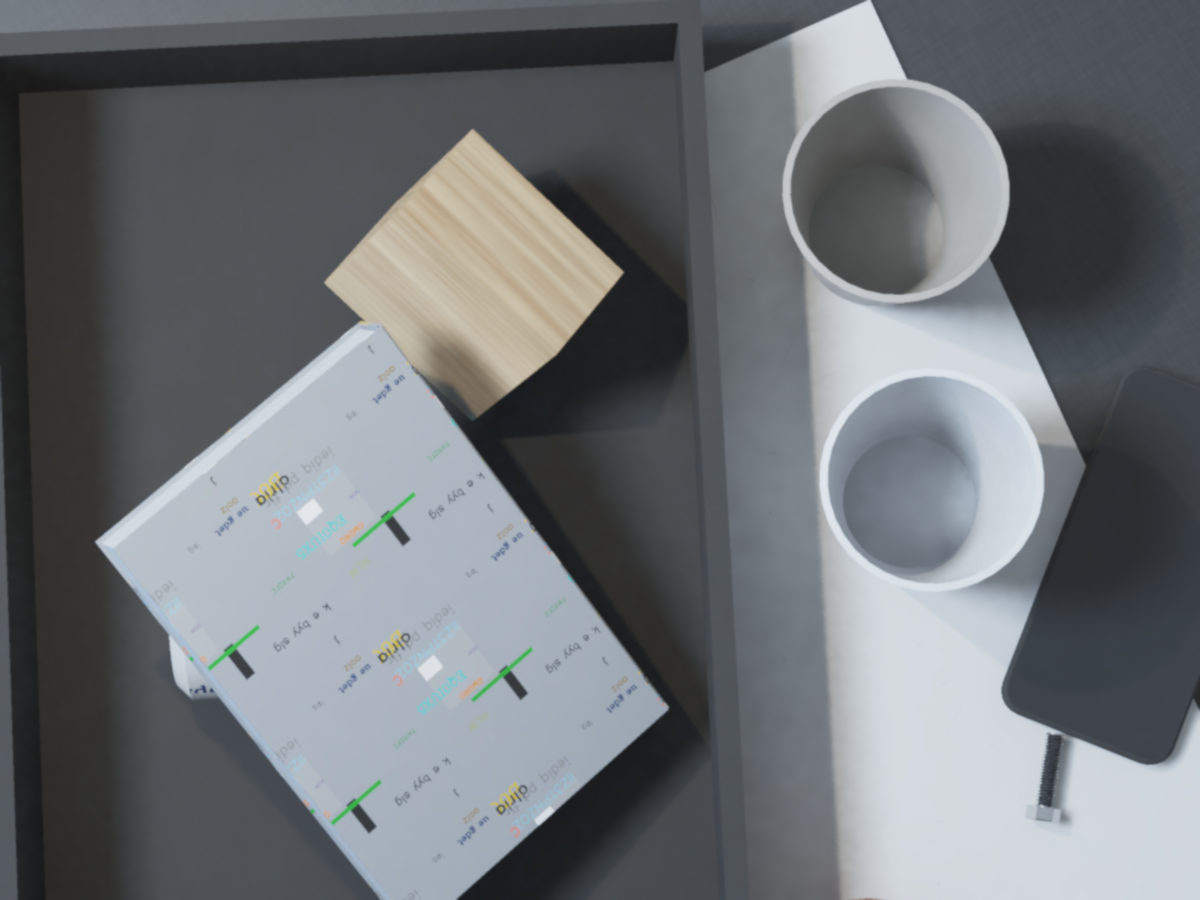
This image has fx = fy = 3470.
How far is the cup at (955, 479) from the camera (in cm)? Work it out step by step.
True span ≈ 8.8 cm
Edges: (820, 479), (1043, 479)
Span in the image = 1043 - 820 = 223 px
Distance from the camera = focal length * true span / span in the image = 3470 * 8.8 / 223 = 136.9 cm
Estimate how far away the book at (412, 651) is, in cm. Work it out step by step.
True span ≈ 20.3 cm
Edges: (234, 427), (545, 818)
Span in the image = sqrt((545 - 234)^2 + (818 - 427)^2) = 500 px
Distance from the camera = focal length * true span / span in the image = 3470 * 20.3 / 500 = 140.9 cm
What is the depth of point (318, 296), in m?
1.479
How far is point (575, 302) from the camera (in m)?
1.397
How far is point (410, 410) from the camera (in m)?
1.369
